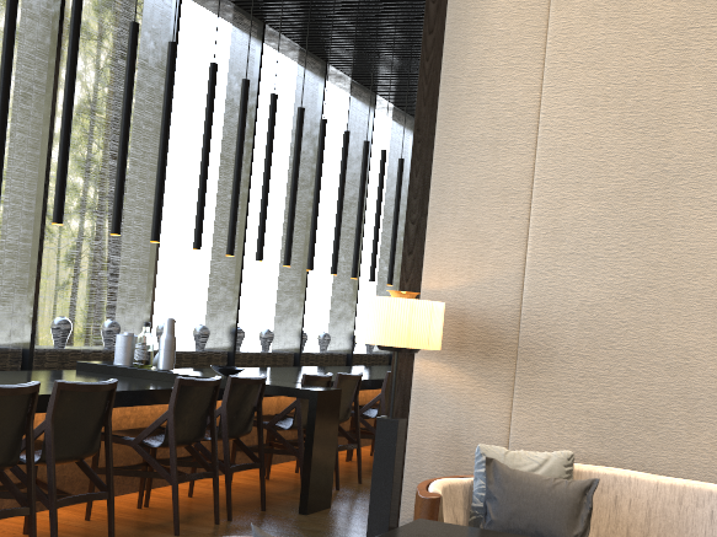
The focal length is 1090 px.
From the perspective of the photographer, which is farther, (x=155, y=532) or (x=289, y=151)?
(x=289, y=151)

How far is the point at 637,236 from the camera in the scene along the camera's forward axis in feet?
15.4

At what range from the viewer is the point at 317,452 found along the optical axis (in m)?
6.61

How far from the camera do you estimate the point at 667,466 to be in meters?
4.59

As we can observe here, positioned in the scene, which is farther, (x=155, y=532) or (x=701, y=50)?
(x=155, y=532)

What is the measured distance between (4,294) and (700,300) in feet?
15.6

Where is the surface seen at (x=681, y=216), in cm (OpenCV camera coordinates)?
(136, -22, 465)

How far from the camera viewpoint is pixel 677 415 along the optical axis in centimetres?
459

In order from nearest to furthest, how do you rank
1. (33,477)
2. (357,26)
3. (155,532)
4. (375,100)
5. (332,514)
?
(33,477) → (155,532) → (332,514) → (357,26) → (375,100)

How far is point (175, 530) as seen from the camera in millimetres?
5589

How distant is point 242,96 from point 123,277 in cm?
188

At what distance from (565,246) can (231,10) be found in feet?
19.8

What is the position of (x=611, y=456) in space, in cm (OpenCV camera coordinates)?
(109, 81, 467)

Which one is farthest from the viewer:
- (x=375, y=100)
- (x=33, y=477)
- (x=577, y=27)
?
(x=375, y=100)

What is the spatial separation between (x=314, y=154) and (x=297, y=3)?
2346 mm

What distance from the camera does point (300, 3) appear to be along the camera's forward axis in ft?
32.0

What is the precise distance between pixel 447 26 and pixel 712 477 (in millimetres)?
2329

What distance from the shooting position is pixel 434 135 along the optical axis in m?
5.10

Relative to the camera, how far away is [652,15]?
476cm

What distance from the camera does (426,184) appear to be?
5.08 m

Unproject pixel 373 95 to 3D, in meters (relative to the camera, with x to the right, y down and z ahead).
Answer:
(0.18, -2.08, 13.26)

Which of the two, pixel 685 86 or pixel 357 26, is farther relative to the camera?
pixel 357 26

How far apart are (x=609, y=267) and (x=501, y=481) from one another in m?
1.08
